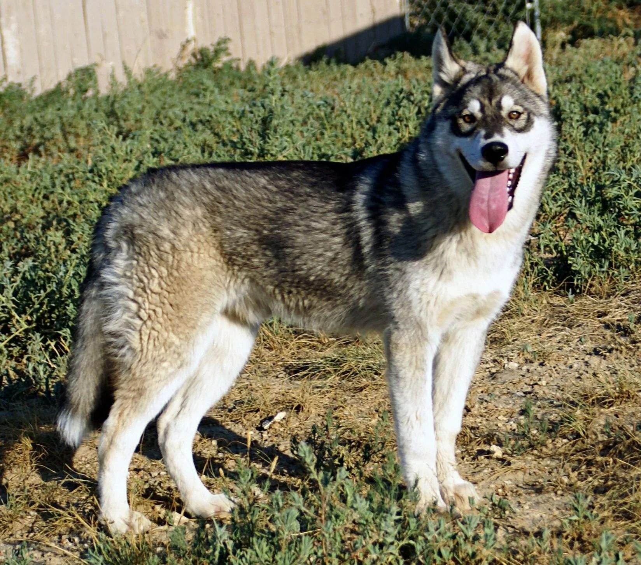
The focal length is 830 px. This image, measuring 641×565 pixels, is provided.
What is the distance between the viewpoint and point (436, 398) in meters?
3.71

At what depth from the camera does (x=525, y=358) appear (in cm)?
464

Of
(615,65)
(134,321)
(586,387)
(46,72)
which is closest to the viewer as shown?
(134,321)

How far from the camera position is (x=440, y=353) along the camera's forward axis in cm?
370

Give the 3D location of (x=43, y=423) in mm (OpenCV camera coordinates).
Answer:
(-1498, 765, 4504)

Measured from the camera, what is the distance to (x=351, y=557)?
9.54ft

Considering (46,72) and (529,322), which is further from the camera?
(46,72)

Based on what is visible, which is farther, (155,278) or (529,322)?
(529,322)

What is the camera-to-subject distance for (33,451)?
4211mm

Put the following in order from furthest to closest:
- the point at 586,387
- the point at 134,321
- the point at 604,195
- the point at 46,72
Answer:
the point at 46,72 → the point at 604,195 → the point at 586,387 → the point at 134,321

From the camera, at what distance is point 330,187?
381 centimetres

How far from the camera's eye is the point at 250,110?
22.3 feet

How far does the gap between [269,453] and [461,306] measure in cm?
130

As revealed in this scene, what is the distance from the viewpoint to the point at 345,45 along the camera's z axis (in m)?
12.4

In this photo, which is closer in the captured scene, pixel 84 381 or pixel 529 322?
pixel 84 381

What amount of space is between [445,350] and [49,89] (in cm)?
797

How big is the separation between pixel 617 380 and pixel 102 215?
2.61 metres

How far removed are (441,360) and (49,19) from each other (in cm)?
839

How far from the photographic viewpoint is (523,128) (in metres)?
3.43

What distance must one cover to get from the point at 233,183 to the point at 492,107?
3.89 ft

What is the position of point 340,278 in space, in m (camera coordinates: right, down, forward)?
(0.09, -0.02, 3.73)

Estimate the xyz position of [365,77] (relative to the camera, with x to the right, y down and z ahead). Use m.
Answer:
(0.52, -2.38, 9.64)

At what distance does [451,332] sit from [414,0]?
10595mm
